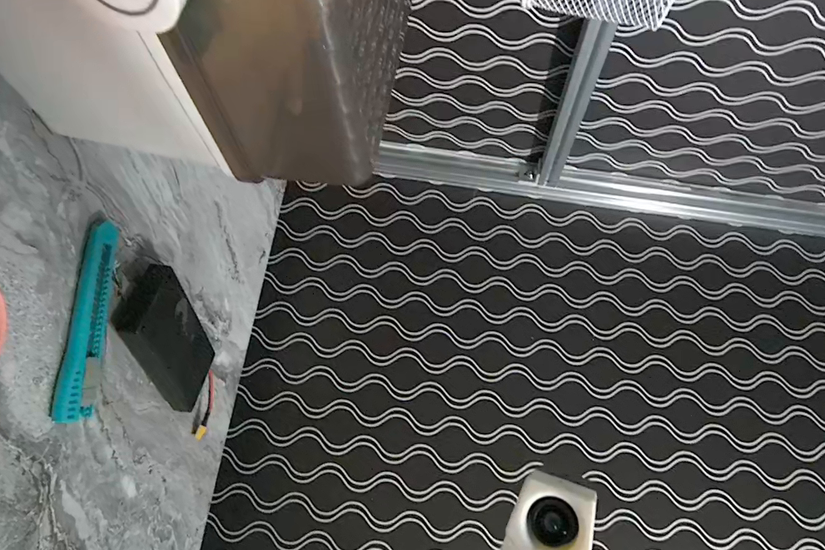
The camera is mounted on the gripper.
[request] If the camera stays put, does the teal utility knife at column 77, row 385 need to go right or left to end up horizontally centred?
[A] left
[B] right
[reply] B
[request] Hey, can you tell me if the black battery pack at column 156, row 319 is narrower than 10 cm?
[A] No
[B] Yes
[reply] B
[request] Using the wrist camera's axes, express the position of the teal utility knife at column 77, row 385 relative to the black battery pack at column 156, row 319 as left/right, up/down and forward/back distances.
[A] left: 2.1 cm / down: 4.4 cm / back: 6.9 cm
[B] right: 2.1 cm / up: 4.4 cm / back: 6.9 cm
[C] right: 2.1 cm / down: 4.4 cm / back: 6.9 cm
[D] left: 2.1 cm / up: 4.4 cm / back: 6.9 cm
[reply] A
